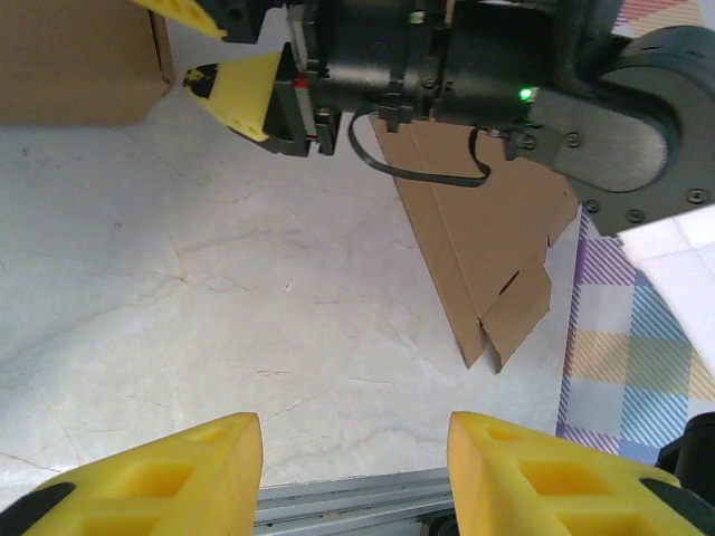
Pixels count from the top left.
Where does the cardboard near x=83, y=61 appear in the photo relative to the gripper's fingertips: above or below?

In the photo, the cardboard near x=83, y=61 is above the gripper's fingertips.

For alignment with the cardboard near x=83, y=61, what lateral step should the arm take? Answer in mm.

Relative to the jaws, the side-to-side position of the cardboard near x=83, y=61 is 130mm left.

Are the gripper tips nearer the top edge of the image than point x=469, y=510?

Yes.

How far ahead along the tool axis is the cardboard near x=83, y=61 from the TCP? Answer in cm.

For the fingertips to be even with the cardboard near x=83, y=61, the arm must advance 16.5cm.

